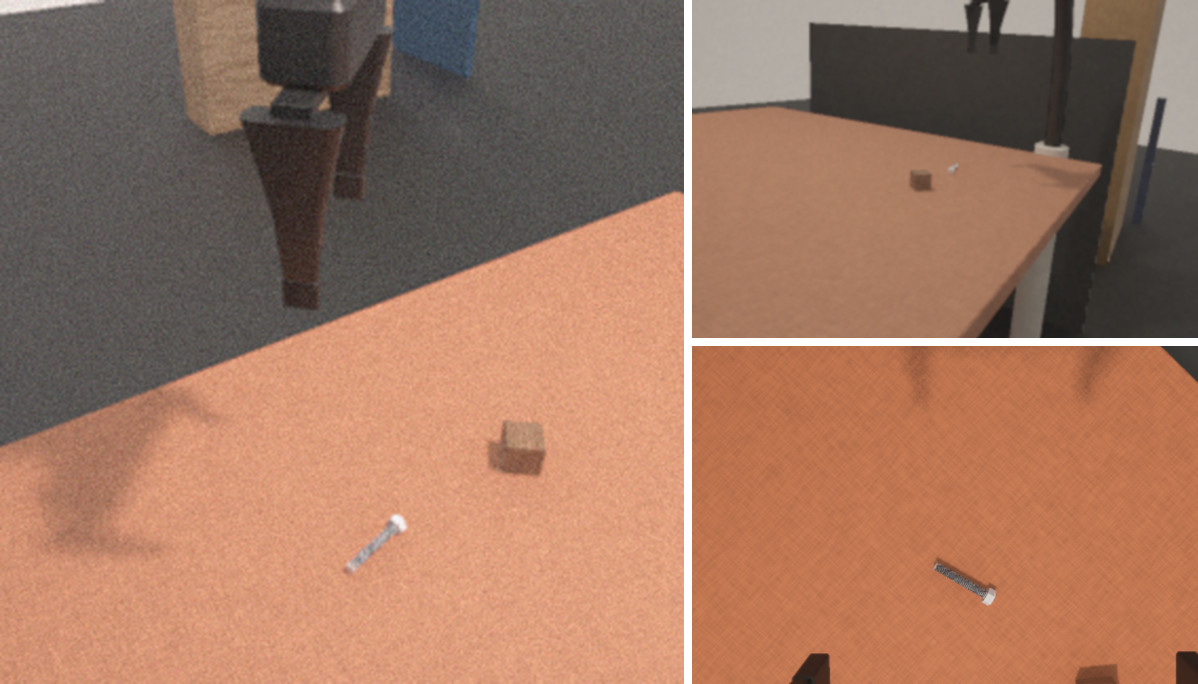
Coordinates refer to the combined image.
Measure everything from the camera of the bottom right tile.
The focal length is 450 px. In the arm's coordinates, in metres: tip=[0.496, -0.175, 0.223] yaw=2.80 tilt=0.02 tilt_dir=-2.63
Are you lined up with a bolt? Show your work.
Bolt: at (966, 584)
Going straight down, the gripper lands at: (974, 539)
Error right in the picture: about -0.007 m
Error up in the picture: about -0.037 m
Picture right, in the arm's axes = (cos(yaw), sin(yaw)) = (cos(2.80), sin(2.80)) = (-0.942, 0.335)
Picture up, in the arm's axes = (-sin(yaw), cos(yaw)) = (-0.335, -0.942)
Move = error right * picture right + error up * picture up = -0.007 * (-0.942, 0.335) + (-0.037) * (-0.335, -0.942) = (0.019, 0.033) m
New position = tip + move = (0.496, -0.175) + (0.019, 0.033) = (0.515, -0.142) m
Distance to move = sqrt(0.019^2 + 0.033^2) = 0.038 m
Lined up (within 0.02 m)? 0.038 >= 0.02, so no
